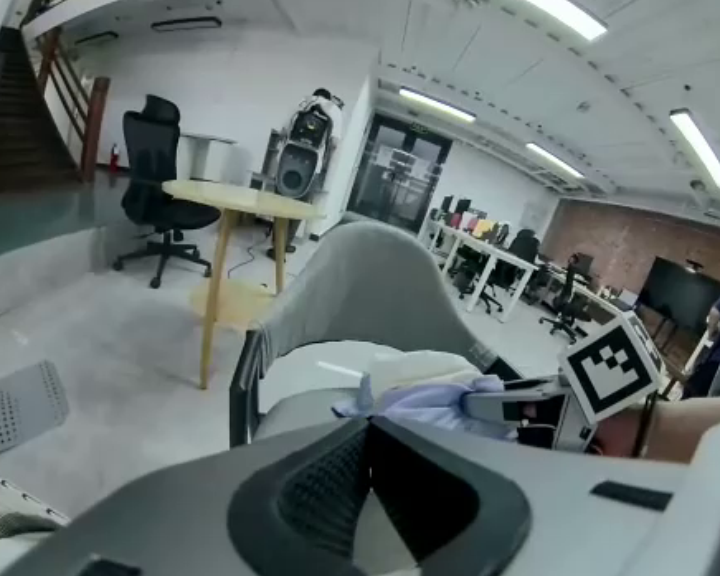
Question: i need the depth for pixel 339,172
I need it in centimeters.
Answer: Roughly 337.2 cm

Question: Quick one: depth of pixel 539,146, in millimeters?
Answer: Roughly 3140 mm

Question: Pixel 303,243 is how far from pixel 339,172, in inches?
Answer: Roughly 46.7 in

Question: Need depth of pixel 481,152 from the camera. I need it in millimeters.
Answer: Roughly 4563 mm

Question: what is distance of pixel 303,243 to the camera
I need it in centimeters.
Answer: Roughly 313.3 cm

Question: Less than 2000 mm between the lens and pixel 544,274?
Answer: No

